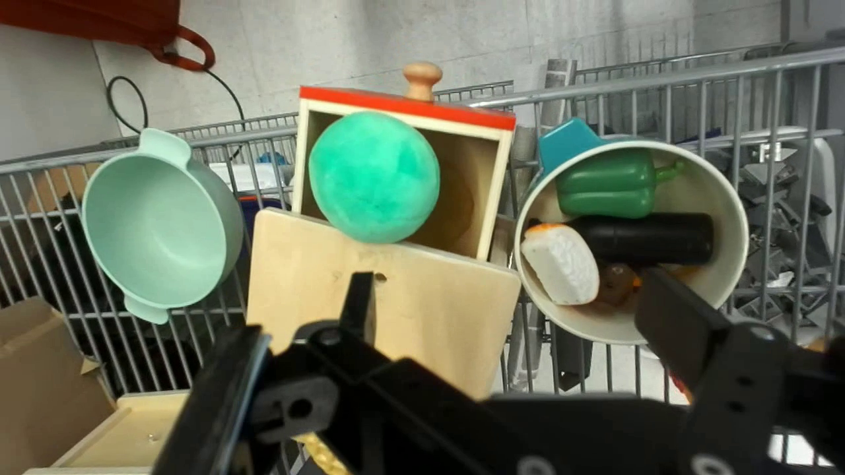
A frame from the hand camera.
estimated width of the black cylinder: 3 cm
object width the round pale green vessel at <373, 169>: 6 cm
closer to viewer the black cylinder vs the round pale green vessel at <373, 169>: the round pale green vessel
